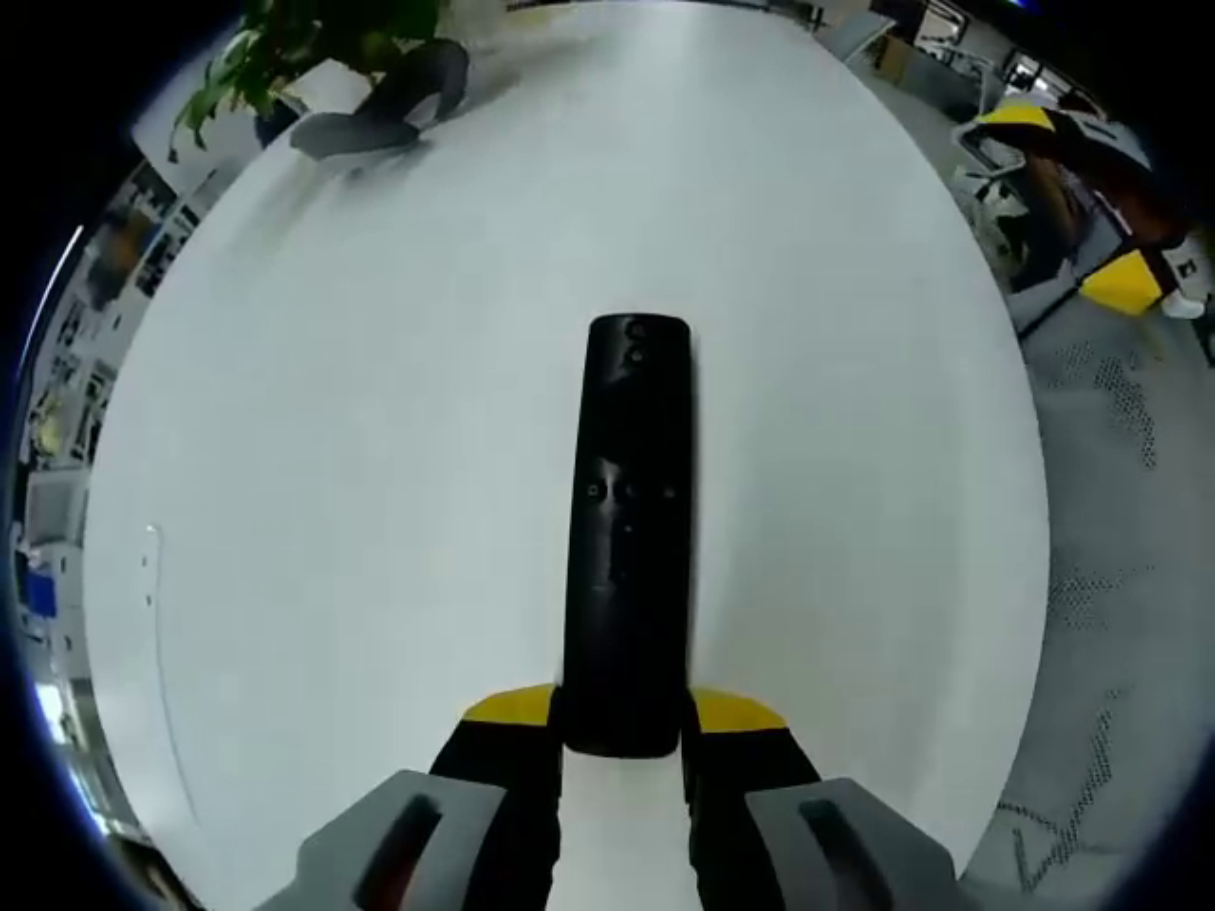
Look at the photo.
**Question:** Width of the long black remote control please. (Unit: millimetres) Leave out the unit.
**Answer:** 34

